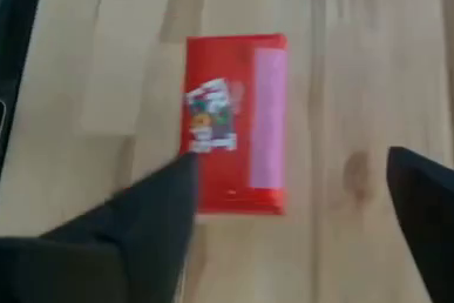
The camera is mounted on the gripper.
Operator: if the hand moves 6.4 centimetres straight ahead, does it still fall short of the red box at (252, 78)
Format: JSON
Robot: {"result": false}
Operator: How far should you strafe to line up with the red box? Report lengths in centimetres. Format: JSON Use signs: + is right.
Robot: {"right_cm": -1.4}
